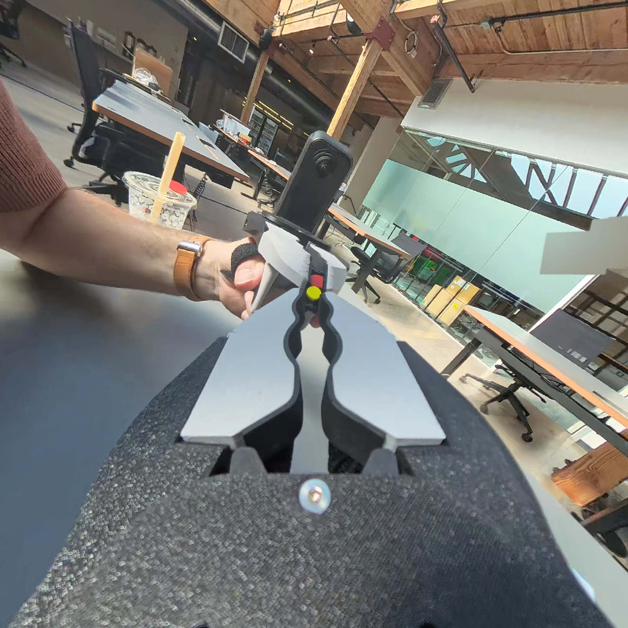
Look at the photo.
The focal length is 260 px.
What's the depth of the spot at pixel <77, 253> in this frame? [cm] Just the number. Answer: 27.8
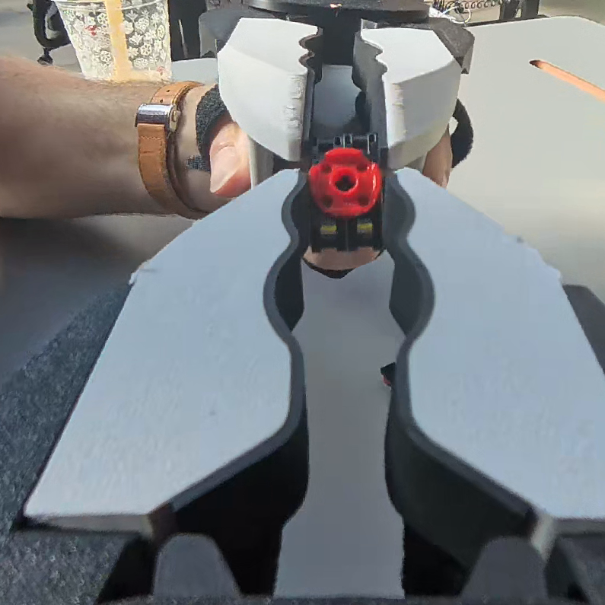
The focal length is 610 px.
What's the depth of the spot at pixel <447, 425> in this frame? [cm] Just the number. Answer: 7.4
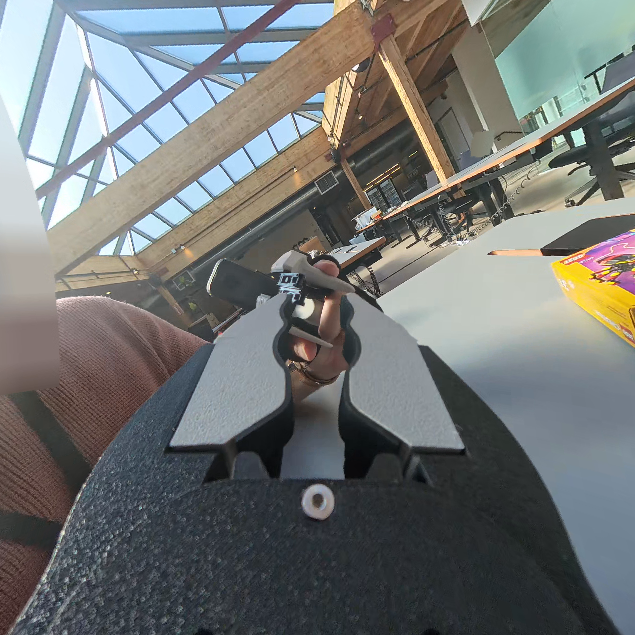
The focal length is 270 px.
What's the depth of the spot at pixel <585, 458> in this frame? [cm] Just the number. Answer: 17.4
